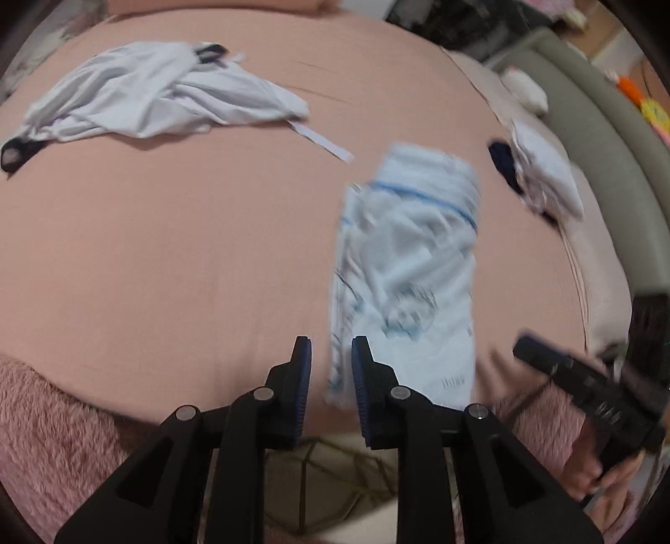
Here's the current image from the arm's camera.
What's the depth to point <523, 339>?
A: 5.2 cm B: 8.7 cm C: 14.8 cm
C
What's the depth to point <307, 243>?
A: 9.0 cm B: 41.3 cm C: 19.3 cm
C
What's the depth to point <326, 181>?
A: 13.7 cm B: 22.2 cm
B
What's the depth to point <451, 312>?
A: 28.7 cm B: 17.7 cm
B
What's the depth to point <258, 135>?
A: 47.2 cm B: 21.8 cm
B
What's the depth to point <315, 83>?
A: 44.9 cm B: 29.0 cm
B
